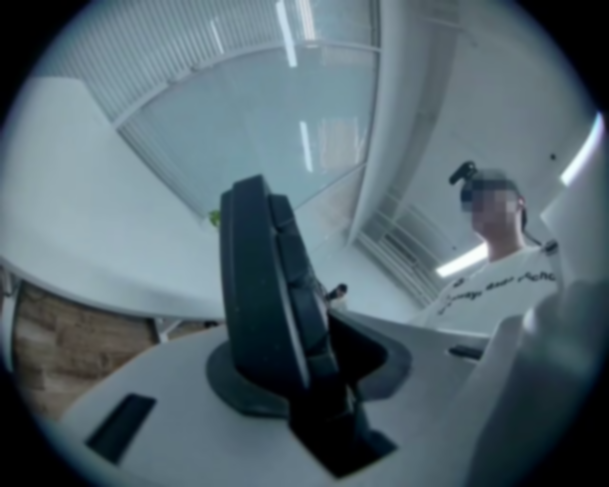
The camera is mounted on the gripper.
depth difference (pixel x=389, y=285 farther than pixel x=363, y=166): 4.9 ft
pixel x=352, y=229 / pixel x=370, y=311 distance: 5.8 ft
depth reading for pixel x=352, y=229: 8.6 ft
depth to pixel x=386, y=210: 8.8 ft
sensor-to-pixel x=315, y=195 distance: 4.2 ft
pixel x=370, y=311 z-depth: 8.8 ft
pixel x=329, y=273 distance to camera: 9.9 ft
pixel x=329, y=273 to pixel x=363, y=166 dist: 7.3 ft
